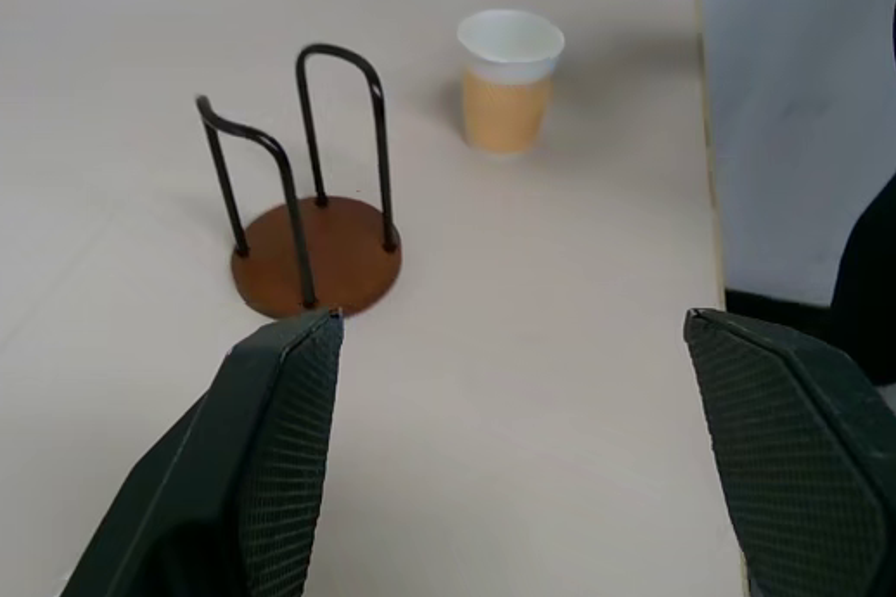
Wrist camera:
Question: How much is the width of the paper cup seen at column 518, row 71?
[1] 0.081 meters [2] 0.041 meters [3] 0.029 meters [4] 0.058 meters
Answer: [4] 0.058 meters

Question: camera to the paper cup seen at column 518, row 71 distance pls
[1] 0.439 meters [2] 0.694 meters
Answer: [1] 0.439 meters

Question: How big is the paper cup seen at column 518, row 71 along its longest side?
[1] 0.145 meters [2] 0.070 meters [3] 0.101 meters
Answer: [3] 0.101 meters

